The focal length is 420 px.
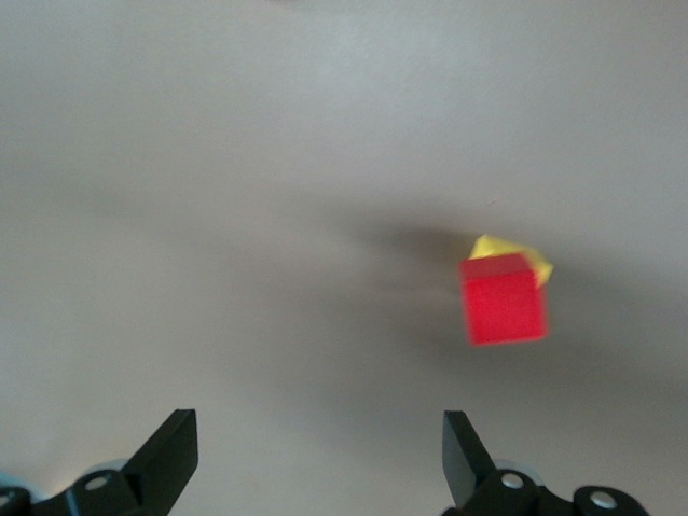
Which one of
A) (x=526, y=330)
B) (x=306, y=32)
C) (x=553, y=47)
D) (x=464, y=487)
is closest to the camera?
(x=464, y=487)

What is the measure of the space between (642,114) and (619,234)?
9.3 cm

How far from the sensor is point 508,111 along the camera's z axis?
0.328 meters

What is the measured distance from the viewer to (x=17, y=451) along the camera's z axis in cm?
54.5

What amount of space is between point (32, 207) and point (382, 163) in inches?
14.30

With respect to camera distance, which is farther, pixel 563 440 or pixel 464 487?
pixel 563 440

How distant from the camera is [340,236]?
1.255ft

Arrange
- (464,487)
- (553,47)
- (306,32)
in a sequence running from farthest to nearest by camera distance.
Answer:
(306,32) > (553,47) > (464,487)

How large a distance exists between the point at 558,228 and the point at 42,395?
603 mm

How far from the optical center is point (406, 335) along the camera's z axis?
400mm

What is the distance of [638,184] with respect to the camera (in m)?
0.327

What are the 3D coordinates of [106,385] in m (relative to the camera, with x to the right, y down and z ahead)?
(-0.278, 0.149, 0.485)

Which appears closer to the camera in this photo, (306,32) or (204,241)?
(306,32)

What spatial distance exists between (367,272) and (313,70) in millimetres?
179

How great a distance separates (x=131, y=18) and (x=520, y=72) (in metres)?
0.327

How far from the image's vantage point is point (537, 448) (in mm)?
410

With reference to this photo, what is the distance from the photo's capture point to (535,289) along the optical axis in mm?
274

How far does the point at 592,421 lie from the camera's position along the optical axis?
1.284 ft

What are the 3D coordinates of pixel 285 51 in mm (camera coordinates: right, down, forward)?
(-48, -171, 345)

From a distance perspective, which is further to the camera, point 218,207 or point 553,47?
point 218,207

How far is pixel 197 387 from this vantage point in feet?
1.514

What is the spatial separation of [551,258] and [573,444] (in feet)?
0.637

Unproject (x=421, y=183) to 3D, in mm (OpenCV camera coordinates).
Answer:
(66, -63, 356)
